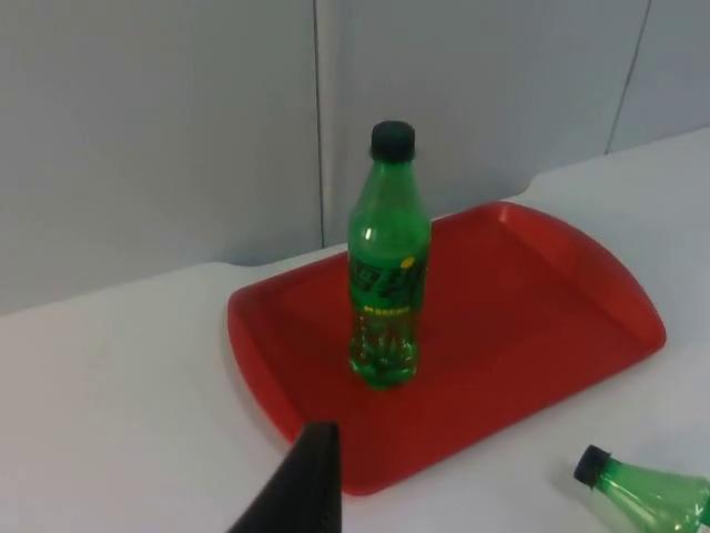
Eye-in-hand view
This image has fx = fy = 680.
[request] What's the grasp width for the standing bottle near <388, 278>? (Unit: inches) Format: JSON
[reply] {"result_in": 2.3}
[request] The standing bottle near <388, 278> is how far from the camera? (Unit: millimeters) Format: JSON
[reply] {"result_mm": 497}
